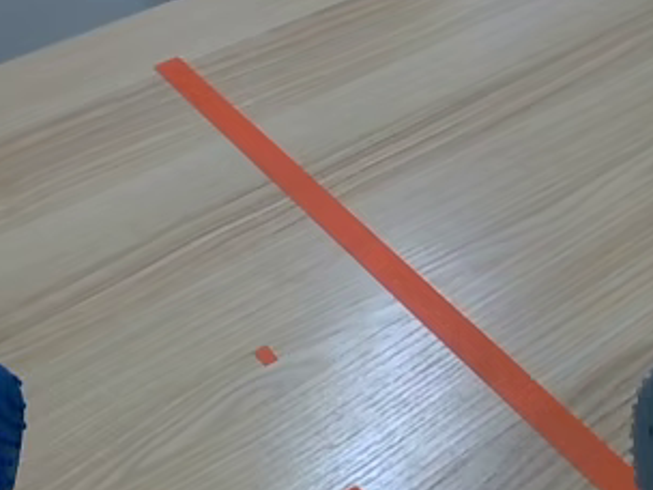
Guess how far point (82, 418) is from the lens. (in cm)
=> 37.2 cm.
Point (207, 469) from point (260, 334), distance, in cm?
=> 7.8 cm.
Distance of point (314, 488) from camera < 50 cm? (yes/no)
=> Yes.
